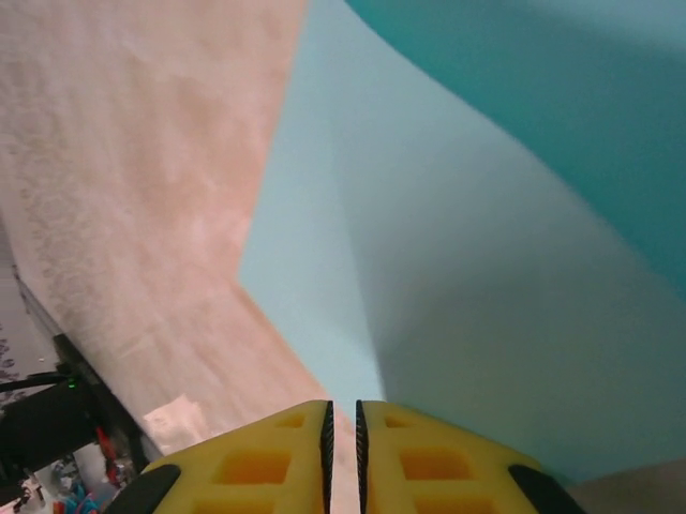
How far off is the point at (582,330) from whoever took this picture? I need it in centimeters. Round it. Say it as you would aloud.
Seven centimetres.

How far off is the point at (308,205) from whoever took this picture? I need it in centimeters. Round it. Say it as you would aloud.
Eleven centimetres.

How far off is the point at (75,46) from whoever took this picture? I need it in centimeters. Round it. Say it as you would aloud.
Nineteen centimetres.

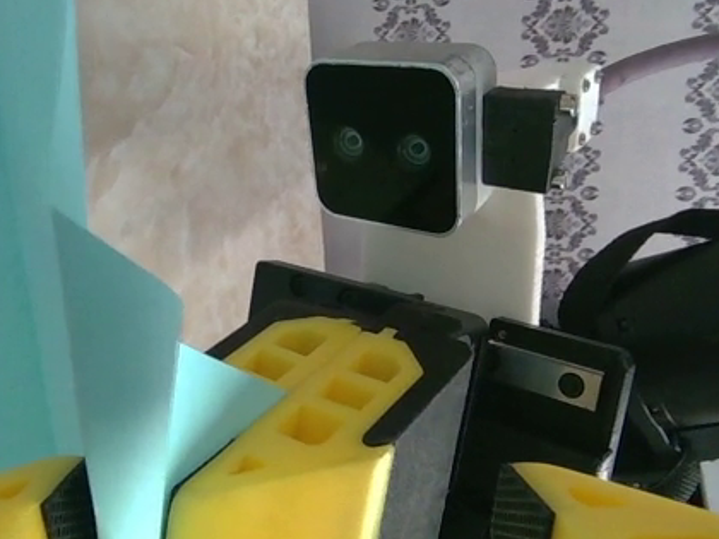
How far off is the point at (589,225) from whoever took this picture? I need it in centimeters. Round it. Say it as you would aloud.
Sixty-four centimetres.

How far off is the point at (317,521) from whoever took this picture? I need it in centimeters. Round it. Say it as you would aloud.
Twelve centimetres.

How far off is the point at (555,353) from whoever took this picture? I need it in centimeters. Round it. Say it as you would aloud.
Seventeen centimetres.

